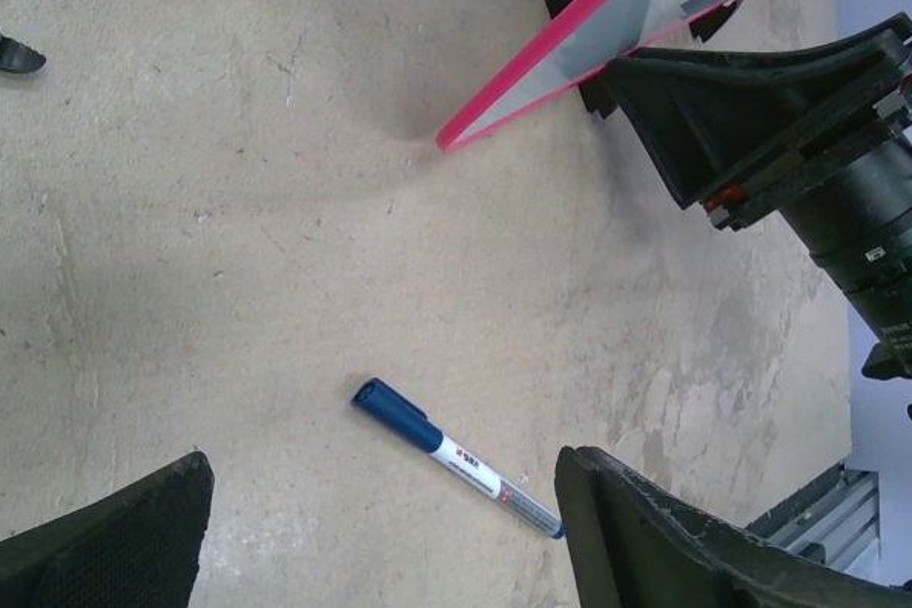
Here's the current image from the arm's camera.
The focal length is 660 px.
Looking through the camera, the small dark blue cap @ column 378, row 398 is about 24 cm away.
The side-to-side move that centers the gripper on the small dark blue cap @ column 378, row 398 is 1 cm to the left.
